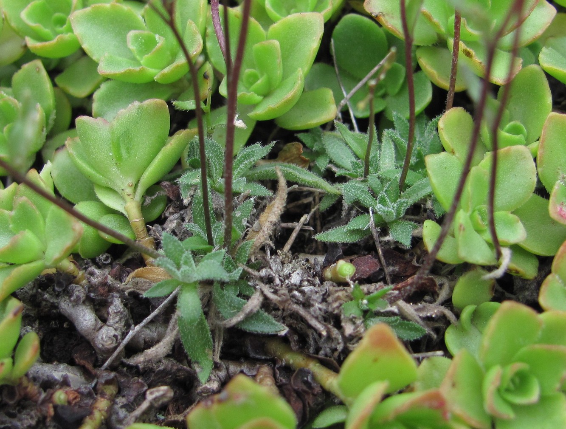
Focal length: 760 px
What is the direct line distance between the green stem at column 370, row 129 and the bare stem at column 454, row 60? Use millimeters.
26 mm
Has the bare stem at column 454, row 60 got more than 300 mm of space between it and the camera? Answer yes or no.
no
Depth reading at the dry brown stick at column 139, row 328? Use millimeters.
157 mm
